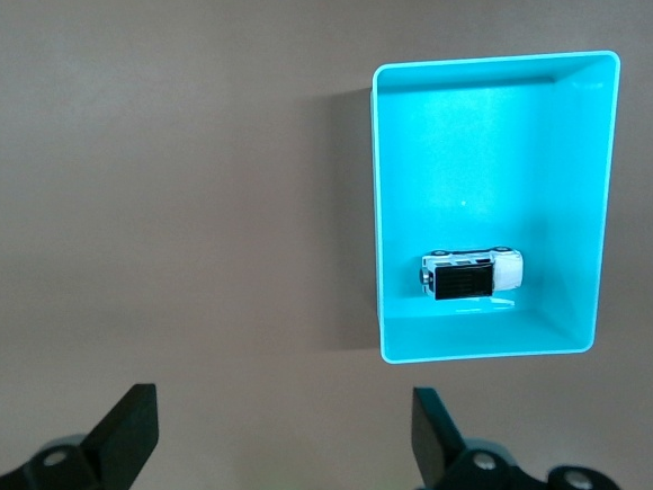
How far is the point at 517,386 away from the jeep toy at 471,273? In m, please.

0.220

